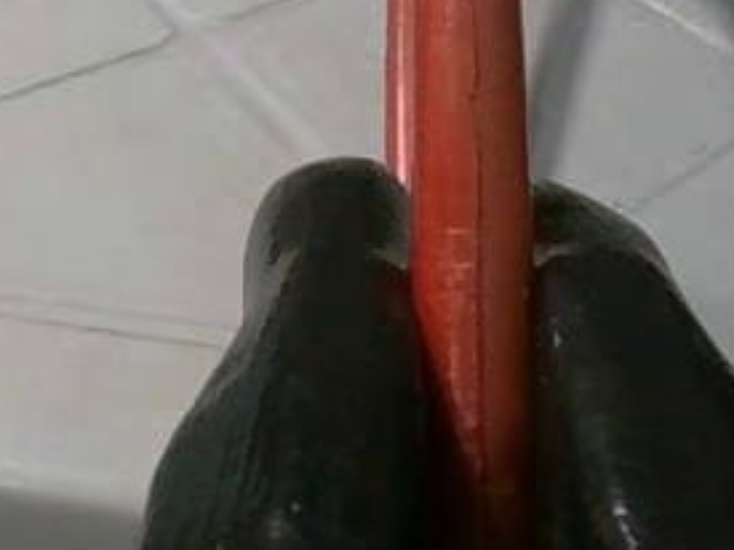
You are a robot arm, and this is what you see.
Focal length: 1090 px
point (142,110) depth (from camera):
0.239 meters
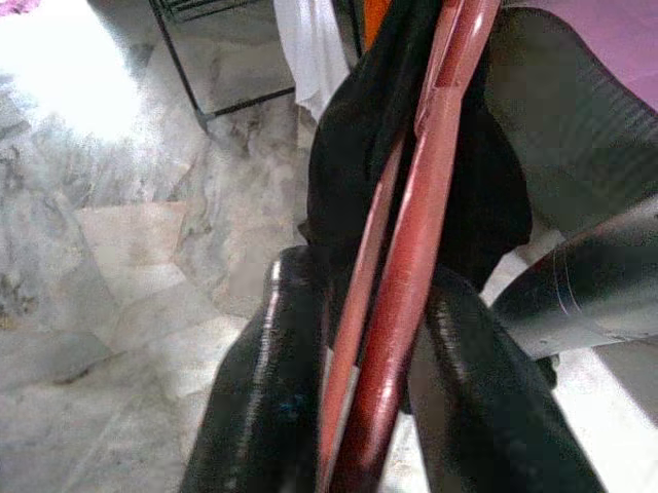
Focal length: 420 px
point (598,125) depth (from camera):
0.697 meters
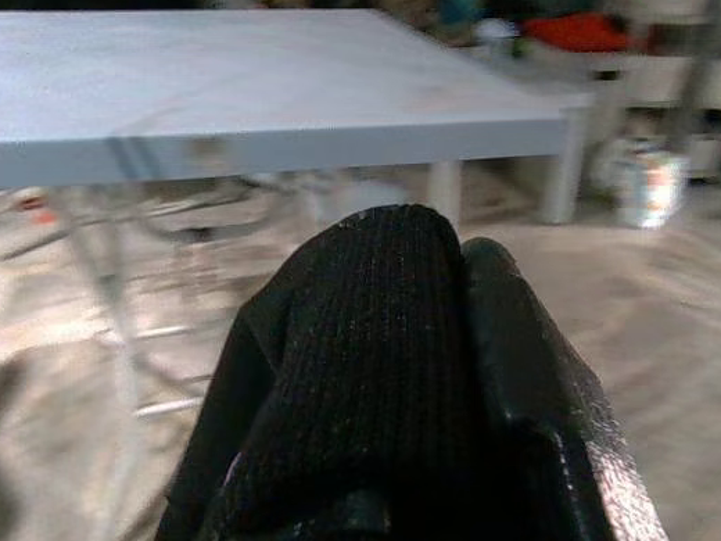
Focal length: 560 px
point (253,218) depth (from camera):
0.971 meters
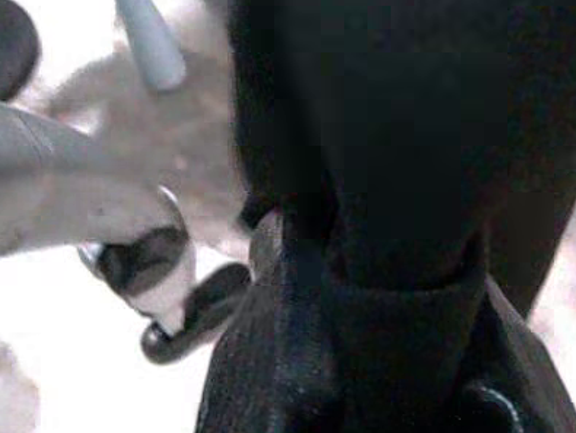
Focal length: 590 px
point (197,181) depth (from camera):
0.927 meters
